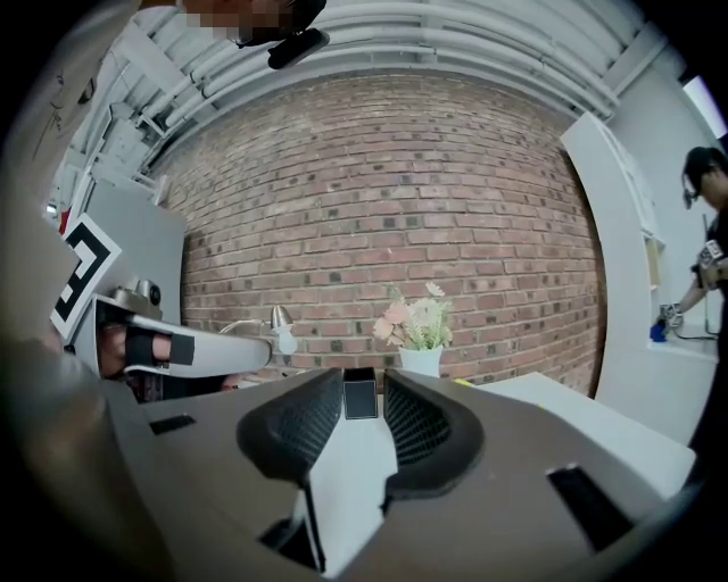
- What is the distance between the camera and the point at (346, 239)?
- 58.2 centimetres
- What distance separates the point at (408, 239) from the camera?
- 56.0 centimetres
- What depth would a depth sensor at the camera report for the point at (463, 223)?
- 54.4 centimetres
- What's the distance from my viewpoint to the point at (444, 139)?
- 56.6 centimetres
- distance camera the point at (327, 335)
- 57.0 centimetres
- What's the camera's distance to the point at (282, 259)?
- 60.3 centimetres
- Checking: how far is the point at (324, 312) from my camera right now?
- 57.6 centimetres
